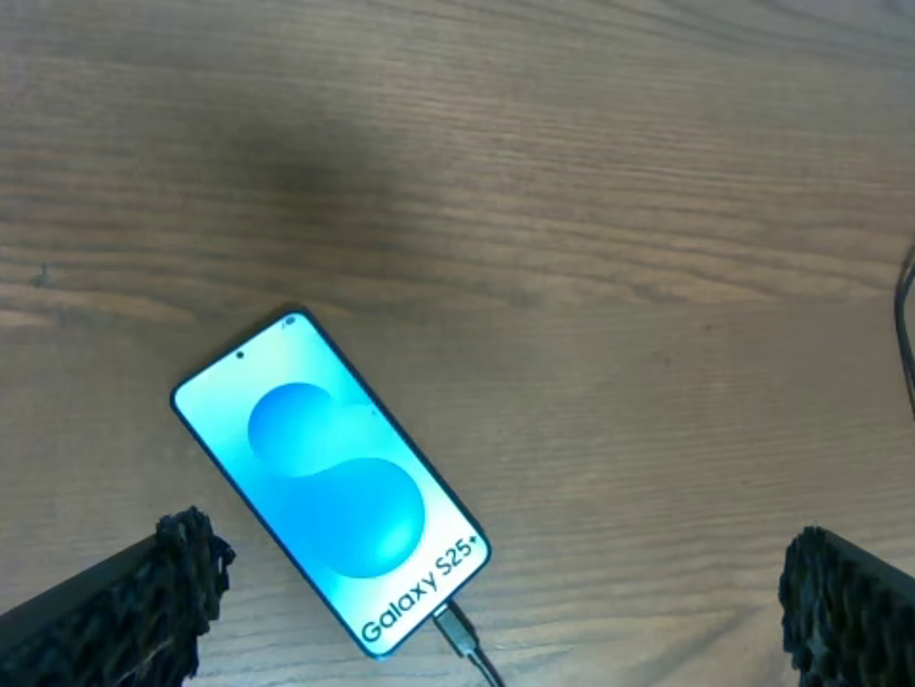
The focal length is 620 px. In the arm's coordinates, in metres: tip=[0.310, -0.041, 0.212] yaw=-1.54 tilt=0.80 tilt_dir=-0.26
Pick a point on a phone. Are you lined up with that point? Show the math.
Phone: at (368, 521)
Spot straight below the gripper: (370, 544)
Error right in the picture ~ -0.001 m
Error up in the picture ~ 0.010 m
Picture right, in the arm's axes = (cos(yaw), sin(yaw)) = (cos(-1.54), sin(-1.54)) = (0.031, -1.000)
Picture up, in the arm's axes = (-sin(yaw), cos(yaw)) = (1.000, 0.031)
Move = error right * picture right + error up * picture up = -0.001 * (0.031, -1.000) + 0.010 * (1.000, 0.031) = (0.010, 0.001) m
Goal = tip + move = (0.310, -0.041) + (0.010, 0.001) = (0.320, -0.040) m
Distance to move = sqrt(0.010**2 + 0.001**2) = 0.010 m
Lined up (within 0.02 m)? 0.010 < 0.02, so yes
